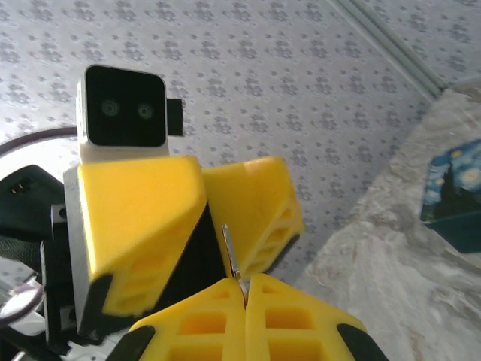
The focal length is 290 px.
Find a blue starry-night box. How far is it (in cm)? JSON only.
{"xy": [455, 189], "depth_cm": 36.4}
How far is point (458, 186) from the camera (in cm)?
36.3
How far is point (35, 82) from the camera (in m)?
0.61
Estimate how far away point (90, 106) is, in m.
0.14
